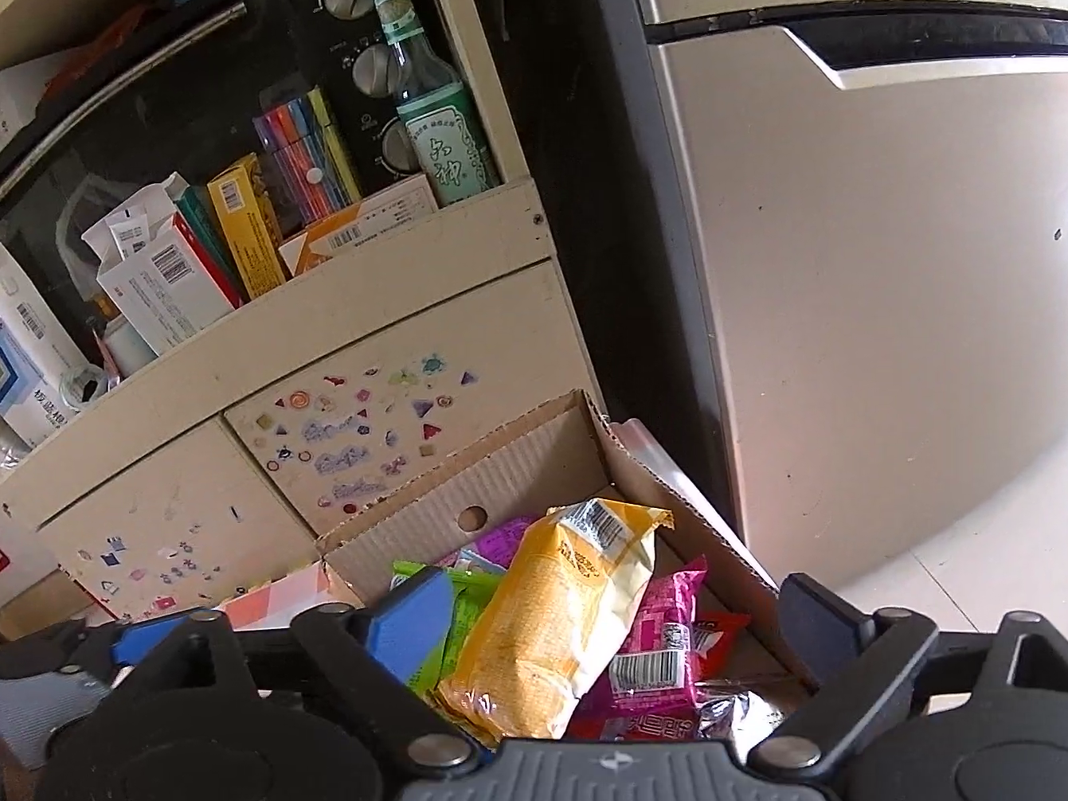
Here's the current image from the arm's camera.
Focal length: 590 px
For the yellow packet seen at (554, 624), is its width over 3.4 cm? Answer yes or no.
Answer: yes
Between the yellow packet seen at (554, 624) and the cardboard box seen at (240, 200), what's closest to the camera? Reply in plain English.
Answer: It looks like the yellow packet is nearer.
